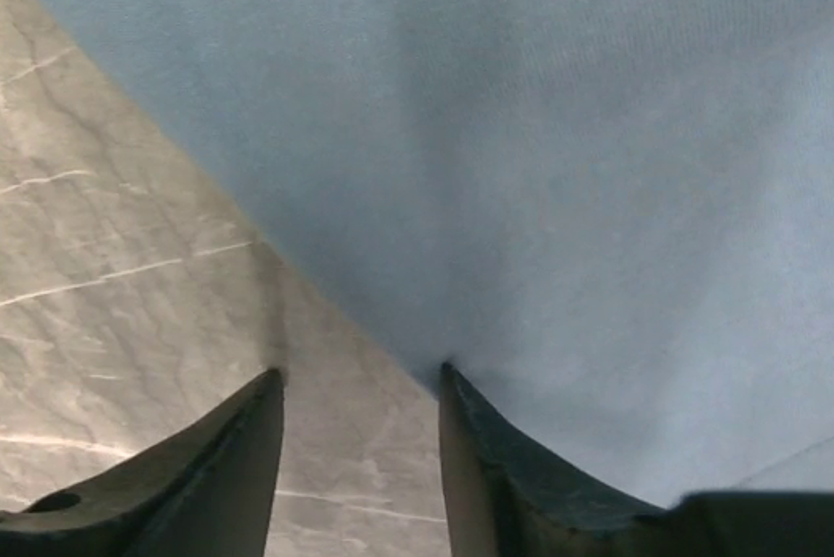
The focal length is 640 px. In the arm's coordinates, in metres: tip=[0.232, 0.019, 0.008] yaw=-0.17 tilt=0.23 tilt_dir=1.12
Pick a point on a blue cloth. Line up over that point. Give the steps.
Blue cloth: pixel (571, 153)
Where the gripper would land: (358, 376)
Offset right in the image ≈ 0.041 m
Offset up in the image ≈ 0.056 m
Image right, in the arm's axes = (cos(yaw), sin(yaw)) = (cos(-0.17), sin(-0.17)) = (0.986, -0.169)
Image up, in the arm's axes = (-sin(yaw), cos(yaw)) = (0.169, 0.986)
Move = offset right × image right + offset up × image up = 0.041 × (0.986, -0.169) + 0.056 × (0.169, 0.986) = (0.050, 0.048) m
New position = tip + move = (0.232, 0.019) + (0.050, 0.048) = (0.282, 0.067) m
Length of the move = √(0.050² + 0.048²) = 0.069 m
Lined up before moving (within 0.02 m)? 0.069 ≥ 0.02, so no
